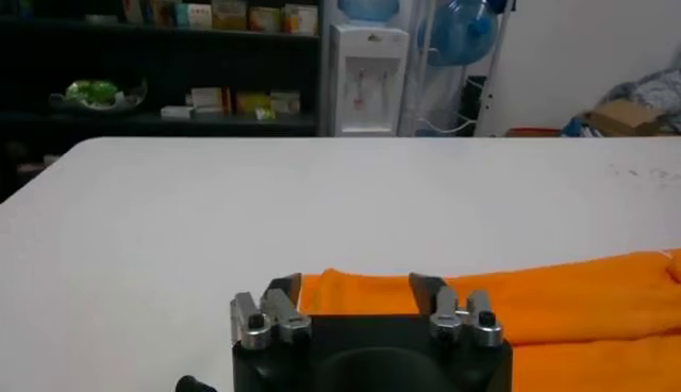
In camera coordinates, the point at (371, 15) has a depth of 1445 mm.
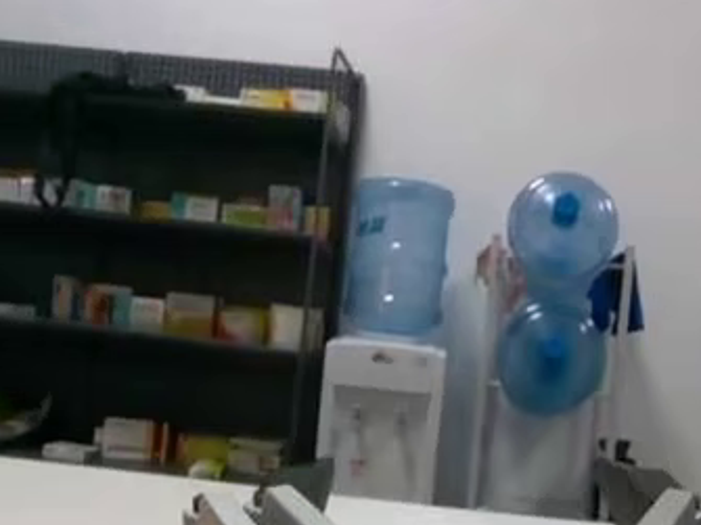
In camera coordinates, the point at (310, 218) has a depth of 2029 mm.
